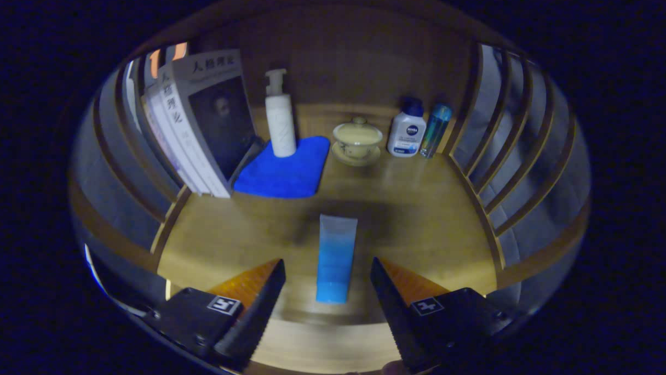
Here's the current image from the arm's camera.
<question>Please compare the wooden countertop at (415, 222) and the white pump bottle at (280, 115) and say which is nearer to the camera. Answer in a sentence.</question>
<answer>Of the wooden countertop at (415, 222) and the white pump bottle at (280, 115), the shallower in depth is the wooden countertop.</answer>
<question>Which is further into the scene, point (289, 79) or point (247, 234)? Answer in a sentence.</question>
<answer>Comparing how far point (289, 79) and point (247, 234) are from the camera, the farther is point (289, 79).</answer>
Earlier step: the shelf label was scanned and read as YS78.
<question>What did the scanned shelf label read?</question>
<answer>The shelf label read YS78.</answer>
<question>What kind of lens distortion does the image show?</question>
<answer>Strong fisheye distortion</answer>
<question>What's the distance to the blue cloth at (286, 168) from the camera position? Answer in a sentence.</question>
<answer>From the viewpoint of this photo, the blue cloth at (286, 168) is 10.3 inches away.</answer>
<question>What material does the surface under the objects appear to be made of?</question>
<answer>Light brown wood</answer>
<question>Would the blue cap at (413, 106) be farther from the viewpoint than the slim teal bottle at (435, 130)? Return a boolean.</question>
<answer>false</answer>
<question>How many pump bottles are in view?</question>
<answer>There is one pump bottle.</answer>
